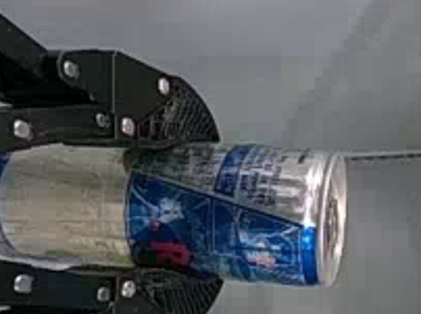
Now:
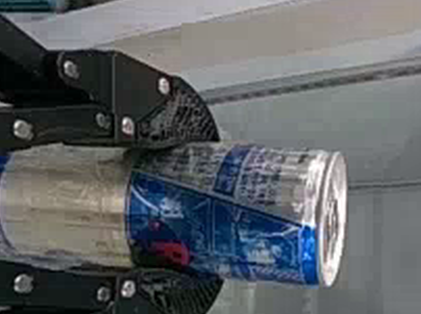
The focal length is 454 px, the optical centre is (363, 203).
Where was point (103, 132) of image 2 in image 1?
on the gripper
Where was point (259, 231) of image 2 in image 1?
moved
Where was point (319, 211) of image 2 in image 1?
moved
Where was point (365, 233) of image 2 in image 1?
hidden
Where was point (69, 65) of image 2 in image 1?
on the gripper
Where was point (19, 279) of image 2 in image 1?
on the gripper
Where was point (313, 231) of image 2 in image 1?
moved
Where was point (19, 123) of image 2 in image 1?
on the gripper
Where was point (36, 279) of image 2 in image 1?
on the gripper
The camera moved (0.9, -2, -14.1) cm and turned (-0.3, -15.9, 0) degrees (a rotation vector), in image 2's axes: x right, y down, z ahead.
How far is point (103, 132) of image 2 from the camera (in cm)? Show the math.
In image 1: it moves with the camera, so can't triangulate
Depth ≈ 12.4 cm
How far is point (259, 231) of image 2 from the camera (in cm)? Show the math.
In image 1: it moved, so can't triangulate
Depth ≈ 15.2 cm
